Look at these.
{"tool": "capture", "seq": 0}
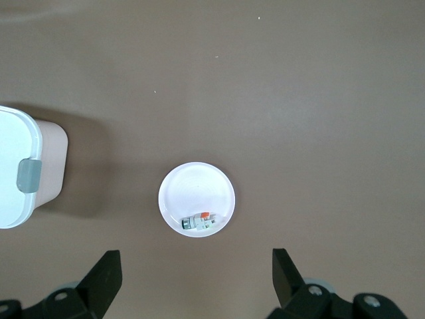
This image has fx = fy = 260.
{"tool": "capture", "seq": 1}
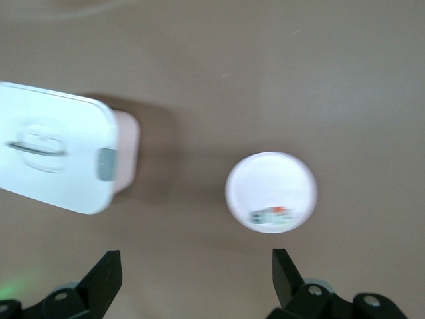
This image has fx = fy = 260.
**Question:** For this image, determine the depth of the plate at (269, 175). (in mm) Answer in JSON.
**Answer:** {"result_mm": 570}

